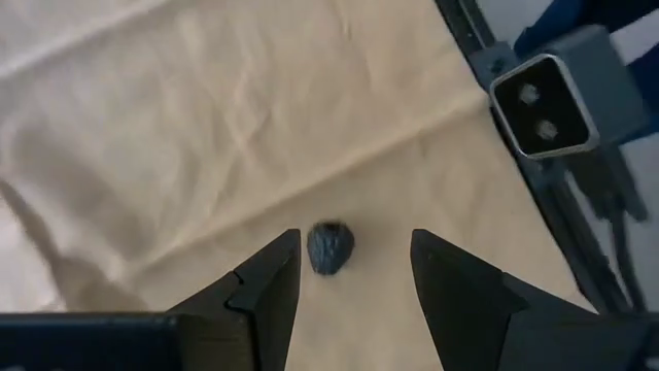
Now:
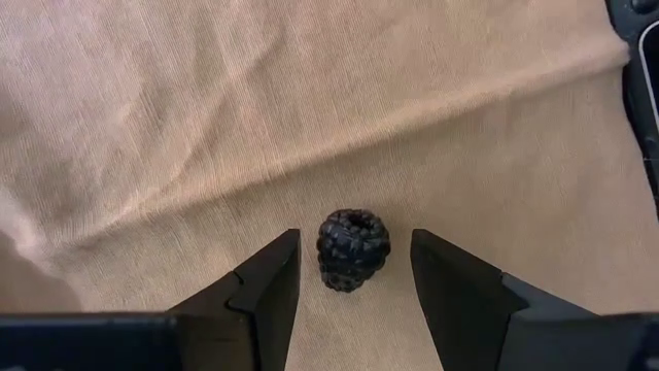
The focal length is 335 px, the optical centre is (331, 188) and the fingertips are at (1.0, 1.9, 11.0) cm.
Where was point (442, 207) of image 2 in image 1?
[387, 211]
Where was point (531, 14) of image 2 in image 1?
[425, 81]
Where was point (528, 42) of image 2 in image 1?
[427, 99]
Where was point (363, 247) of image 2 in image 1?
[334, 242]
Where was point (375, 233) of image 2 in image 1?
[342, 232]
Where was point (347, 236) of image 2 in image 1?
[324, 236]
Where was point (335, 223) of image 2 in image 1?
[316, 229]
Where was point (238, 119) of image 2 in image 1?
[246, 172]
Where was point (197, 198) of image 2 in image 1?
[224, 227]
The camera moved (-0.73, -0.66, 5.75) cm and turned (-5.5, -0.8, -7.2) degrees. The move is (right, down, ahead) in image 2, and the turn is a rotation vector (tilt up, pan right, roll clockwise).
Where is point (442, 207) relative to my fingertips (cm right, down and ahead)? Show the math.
Match in image 1: (387, 211)
Lens distortion: small
Corrected for the turn = (387, 211) rotated by (5.5, 0.8, 7.2) degrees = (390, 186)
Shift in x = 390 - 442 = -52 px
Pixels from centre = 390 - 331 = 59 px
Depth = (focal length * move right - pixels from centre * move ahead) / shift = (335 * (-0.73) - 59 * 5.75) / (-52) = (-244.55 - 339.25) / (-52) = -583.8 / (-52) = 11.2 cm
Right of the camera = (x - centre x) * depth / focal length = (442 - 331) * 11.2 / 335 = 3.7 cm
Down from the camera = (y - centre y) * depth / focal length = (207 - 188) * 11.2 / 335 = 0.6 cm
From the fingertips = (right, down, depth) - fingertips = (3.7, 0.6, 11.2) - (1.0, 1.9, 11.0) = (2.7, -1.3, 0.2) cm
Between the fingers? maybe
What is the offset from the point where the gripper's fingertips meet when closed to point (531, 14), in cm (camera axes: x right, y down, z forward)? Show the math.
Match in image 1: (425, 81)
Lens distortion: small
Corrected for the turn = (425, 81) rotated by (5.5, 0.8, 7.2) degrees = (449, 58)
Shift in x = 449 - 531 = -82 px
Pixels from centre = 449 - 331 = 118 px
Depth = (focal length * move right - pixels from centre * move ahead) / shift = (335 * (-0.73) - 118 * 5.75) / (-82) = (-244.55 - 678.5) / (-82) = -923.05 / (-82) = 11.3 cm
Right of the camera: about 6.9 cm
Down from the camera: about -5.9 cm
From the fingertips = (right, down, depth) - fingertips = (6.9, -5.9, 11.3) - (1.0, 1.9, 11.0) = (5.9, -7.8, 0.3) cm
Between the fingers? no
